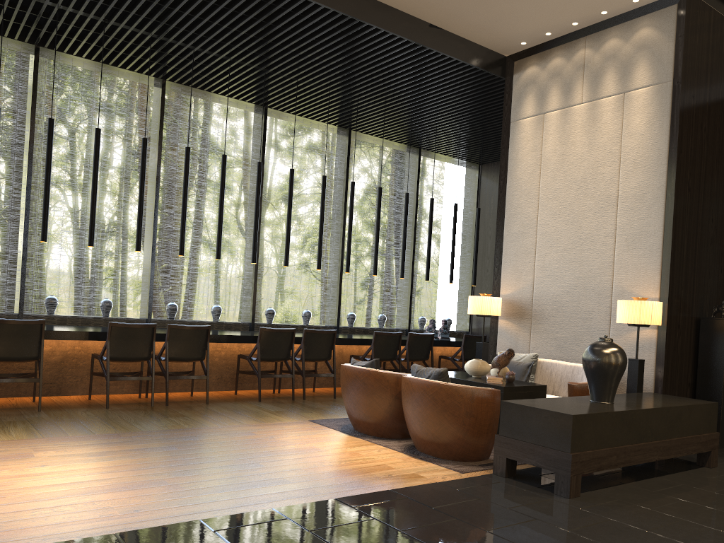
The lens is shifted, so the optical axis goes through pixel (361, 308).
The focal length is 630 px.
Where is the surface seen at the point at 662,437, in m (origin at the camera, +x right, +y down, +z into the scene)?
(2.18, 0.93, 4.53)

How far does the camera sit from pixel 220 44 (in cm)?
706

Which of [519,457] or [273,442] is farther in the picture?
[273,442]

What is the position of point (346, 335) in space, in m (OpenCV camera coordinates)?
(-0.22, 0.39, 9.01)

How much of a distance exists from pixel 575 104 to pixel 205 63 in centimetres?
439

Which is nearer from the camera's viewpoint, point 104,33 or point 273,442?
point 273,442

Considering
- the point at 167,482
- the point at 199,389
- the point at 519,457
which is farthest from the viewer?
the point at 199,389

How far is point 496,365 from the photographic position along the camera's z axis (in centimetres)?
547

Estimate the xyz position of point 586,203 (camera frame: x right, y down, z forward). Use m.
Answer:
(2.32, -1.08, 6.46)

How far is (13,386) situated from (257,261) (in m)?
3.77

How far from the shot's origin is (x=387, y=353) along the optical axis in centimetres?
812

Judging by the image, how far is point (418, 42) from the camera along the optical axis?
21.6 feet

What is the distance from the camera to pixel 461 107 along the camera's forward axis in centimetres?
859

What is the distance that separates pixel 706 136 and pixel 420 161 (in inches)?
215

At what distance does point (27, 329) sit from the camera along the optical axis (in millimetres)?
5601

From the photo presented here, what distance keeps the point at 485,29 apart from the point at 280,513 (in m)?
5.64

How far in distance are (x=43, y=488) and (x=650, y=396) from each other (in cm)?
445

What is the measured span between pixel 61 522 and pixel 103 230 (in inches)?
743

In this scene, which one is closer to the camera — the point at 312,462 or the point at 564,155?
the point at 312,462

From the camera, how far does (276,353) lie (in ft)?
23.5

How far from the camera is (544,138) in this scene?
693 cm

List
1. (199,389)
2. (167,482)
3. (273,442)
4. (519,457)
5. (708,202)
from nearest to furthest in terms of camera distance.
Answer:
(167,482), (519,457), (273,442), (708,202), (199,389)

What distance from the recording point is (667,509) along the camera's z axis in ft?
12.3
